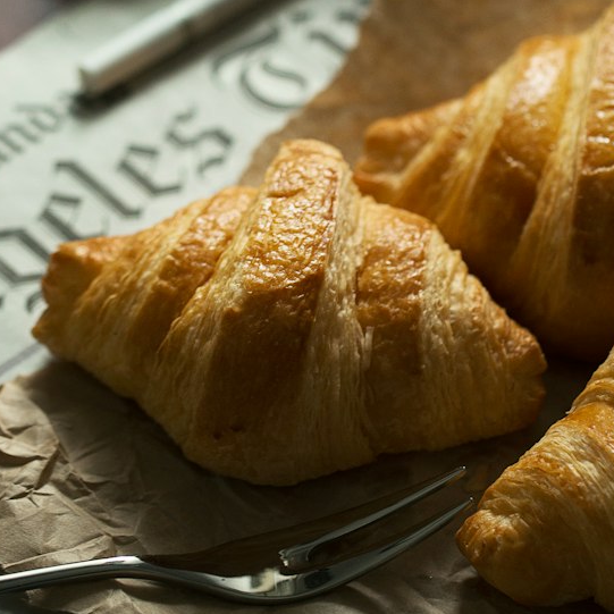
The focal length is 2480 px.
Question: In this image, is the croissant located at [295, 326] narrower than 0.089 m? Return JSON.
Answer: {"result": true}

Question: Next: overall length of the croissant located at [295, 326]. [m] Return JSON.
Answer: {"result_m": 0.089}

